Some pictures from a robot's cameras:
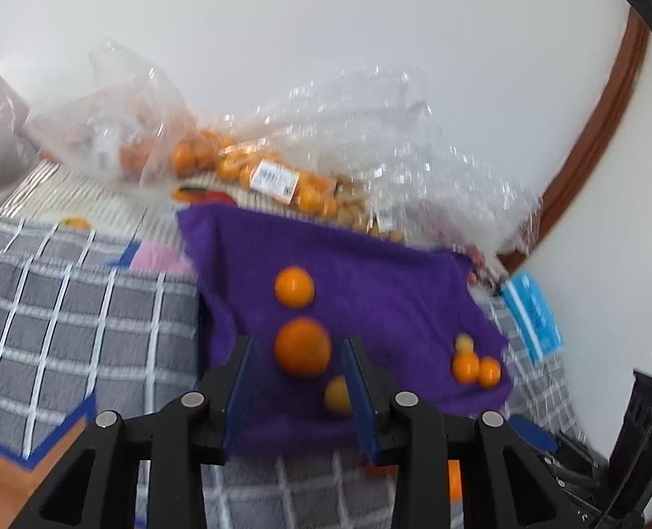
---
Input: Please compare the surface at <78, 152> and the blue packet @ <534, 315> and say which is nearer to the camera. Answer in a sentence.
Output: That's the surface at <78, 152>.
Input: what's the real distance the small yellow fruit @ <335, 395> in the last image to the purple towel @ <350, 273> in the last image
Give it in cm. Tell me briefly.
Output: 15.7 cm or so.
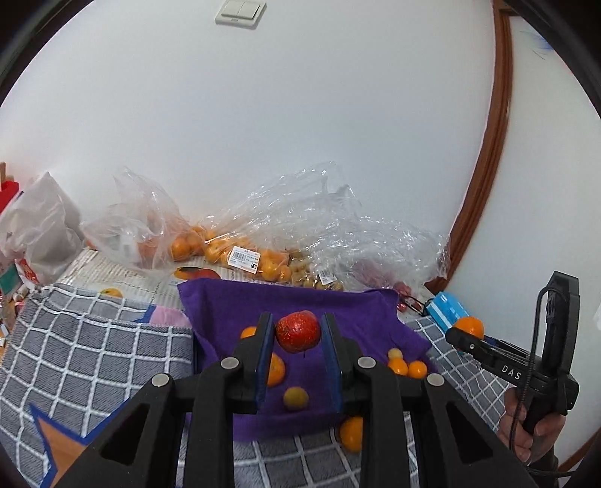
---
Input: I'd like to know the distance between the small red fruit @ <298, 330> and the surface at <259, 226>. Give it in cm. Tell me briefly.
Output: 32.7 cm
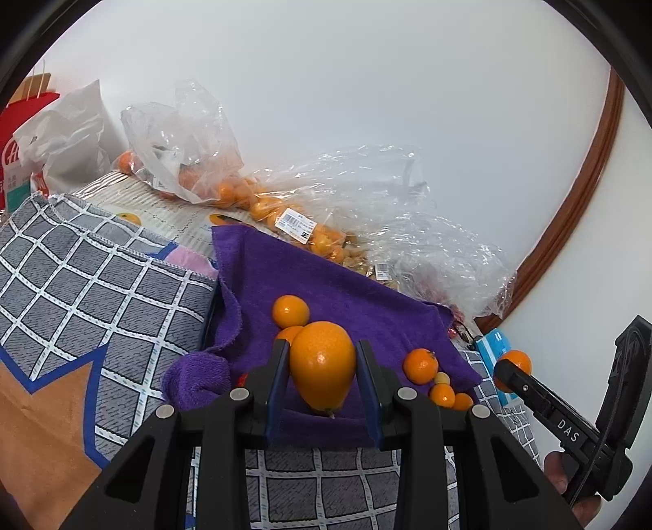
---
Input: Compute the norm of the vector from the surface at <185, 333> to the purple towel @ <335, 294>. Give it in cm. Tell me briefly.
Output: About 19.5 cm apart.
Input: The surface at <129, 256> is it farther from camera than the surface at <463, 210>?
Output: no
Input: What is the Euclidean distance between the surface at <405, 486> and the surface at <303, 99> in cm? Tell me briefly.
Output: About 46.6 cm apart.
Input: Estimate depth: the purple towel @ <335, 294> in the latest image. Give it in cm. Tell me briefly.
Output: Roughly 32.0 cm.
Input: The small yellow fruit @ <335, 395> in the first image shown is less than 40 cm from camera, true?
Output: yes
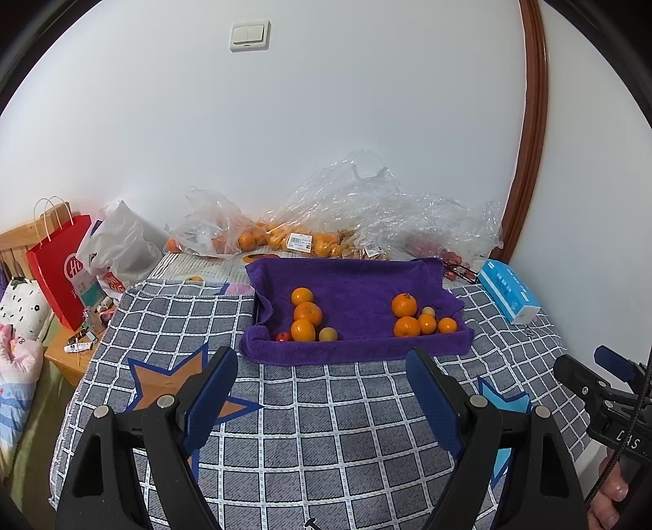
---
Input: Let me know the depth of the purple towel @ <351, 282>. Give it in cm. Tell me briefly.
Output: Close to 47.7 cm.
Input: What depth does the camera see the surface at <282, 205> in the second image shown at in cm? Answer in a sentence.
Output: I'd estimate 42.1 cm.
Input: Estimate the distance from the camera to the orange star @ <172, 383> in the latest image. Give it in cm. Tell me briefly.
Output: Roughly 25.8 cm.
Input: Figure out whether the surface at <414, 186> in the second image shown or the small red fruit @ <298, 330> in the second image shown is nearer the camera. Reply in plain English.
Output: Should be the small red fruit @ <298, 330> in the second image shown.
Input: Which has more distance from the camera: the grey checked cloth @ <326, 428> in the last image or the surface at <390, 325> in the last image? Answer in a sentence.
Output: I think the surface at <390, 325> in the last image.
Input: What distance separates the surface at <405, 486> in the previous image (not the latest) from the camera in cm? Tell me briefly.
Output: Maybe 4.3 cm.
